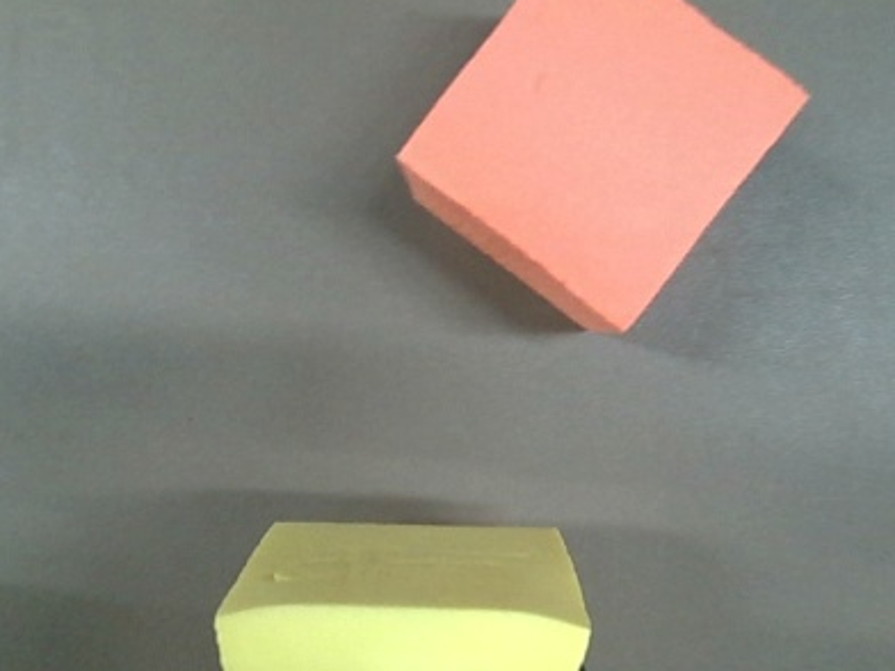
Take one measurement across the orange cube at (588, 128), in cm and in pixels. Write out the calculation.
Physical size ≈ 5.8 cm
Endpoints: (482, 47), (709, 220)
Apparent size = √((709 - 482)² + (220 - 47)²) = 285 px
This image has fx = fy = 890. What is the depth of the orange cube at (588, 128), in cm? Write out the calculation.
Depth = focal length × physical size / apparent size = 890 × 5.8 / 285 = 18.1 cm
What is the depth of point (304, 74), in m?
0.237
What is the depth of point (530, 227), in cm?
18.0
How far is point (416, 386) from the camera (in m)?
0.243
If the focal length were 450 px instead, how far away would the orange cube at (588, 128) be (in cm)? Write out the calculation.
Depth = focal length × physical size / apparent size = 450 × 5.8 / 285 = 9.2 cm
